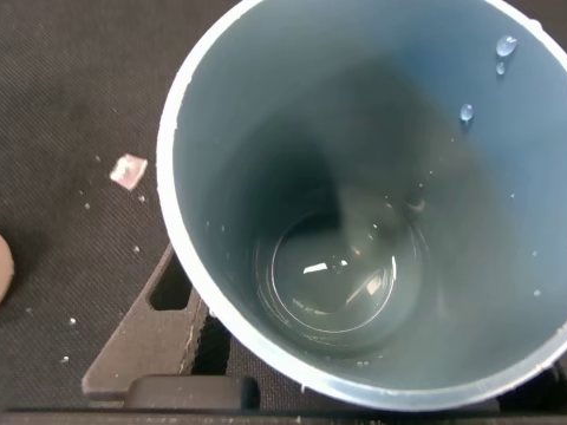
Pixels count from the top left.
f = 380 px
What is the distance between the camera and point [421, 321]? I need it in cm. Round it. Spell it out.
eleven centimetres

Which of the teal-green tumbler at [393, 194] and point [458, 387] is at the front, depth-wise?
point [458, 387]

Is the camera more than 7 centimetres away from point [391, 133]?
yes

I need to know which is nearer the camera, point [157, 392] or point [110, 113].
point [157, 392]

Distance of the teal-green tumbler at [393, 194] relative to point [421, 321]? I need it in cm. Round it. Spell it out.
four centimetres

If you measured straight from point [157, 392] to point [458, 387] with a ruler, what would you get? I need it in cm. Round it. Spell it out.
five centimetres

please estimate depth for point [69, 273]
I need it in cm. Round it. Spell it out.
nineteen centimetres

